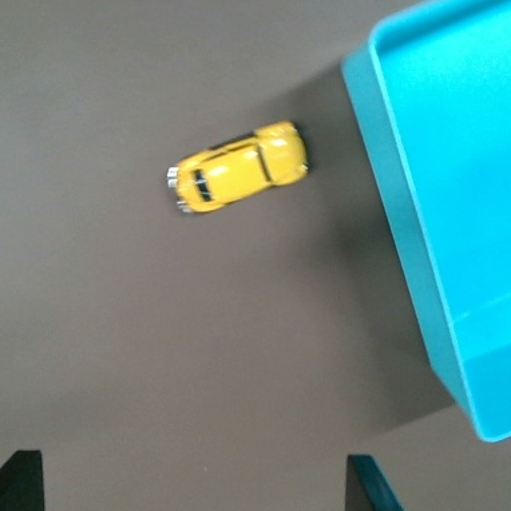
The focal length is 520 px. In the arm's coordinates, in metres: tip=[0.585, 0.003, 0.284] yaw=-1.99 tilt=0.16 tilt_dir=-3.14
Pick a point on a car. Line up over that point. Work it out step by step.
Car: pixel (222, 174)
Going straight down, the gripper lands at: (194, 253)
Gap right in the picture ≈ 0.024 m
Gap up in the picture ≈ 0.071 m
Picture right, in the arm's axes = (cos(yaw), sin(yaw)) = (cos(-1.99), sin(-1.99)) = (-0.407, -0.913)
Picture up, in the arm's axes = (-sin(yaw), cos(yaw)) = (0.913, -0.407)
Move = gap right · picture right + gap up · picture up = 0.024 · (-0.407, -0.913) + 0.071 · (0.913, -0.407) = (0.055, -0.051) m
New position = tip + move = (0.585, 0.003) + (0.055, -0.051) = (0.640, -0.048) m
Distance to move = √(0.055² + (-0.051)²) = 0.075 m
Lined up already (within 0.02 m)? 0.075 ≥ 0.02, so no
